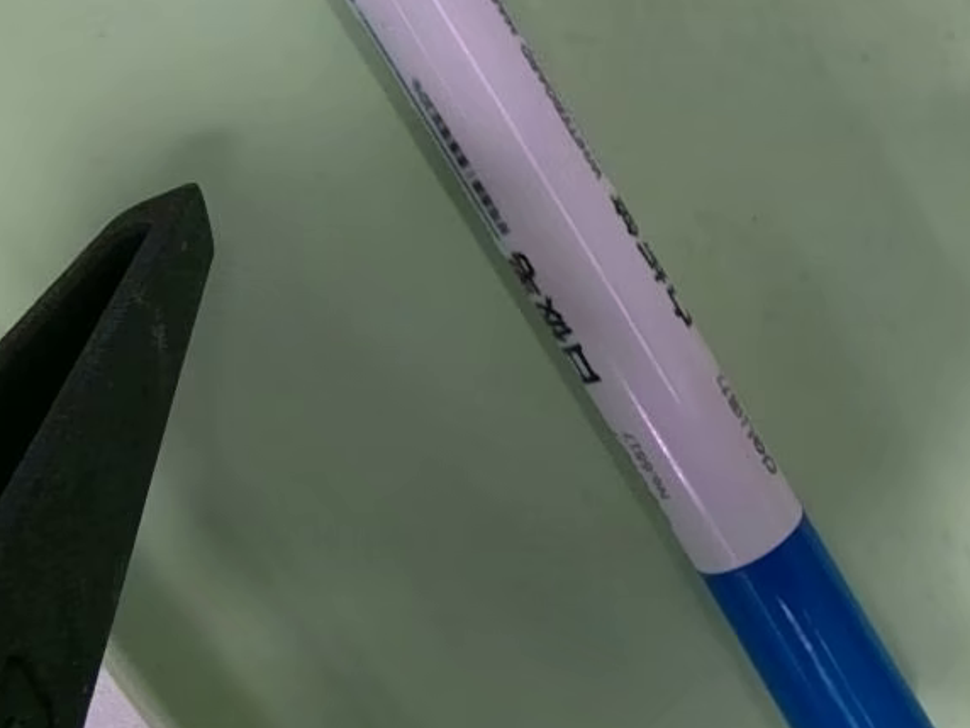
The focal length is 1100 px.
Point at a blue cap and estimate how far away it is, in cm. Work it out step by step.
Position in the image: (840, 694)
Edges: (780, 709), (882, 648)
Size in pixels = sqrt((882 - 780)^2 + (709 - 648)^2) = 119 px
True size: about 1.5 cm
Distance = focal length * true size / size in pixels = 1100 * 1.5 / 119 = 13.9 cm
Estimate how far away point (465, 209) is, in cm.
14.4
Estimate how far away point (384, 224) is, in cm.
14.3
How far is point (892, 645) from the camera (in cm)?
15.2
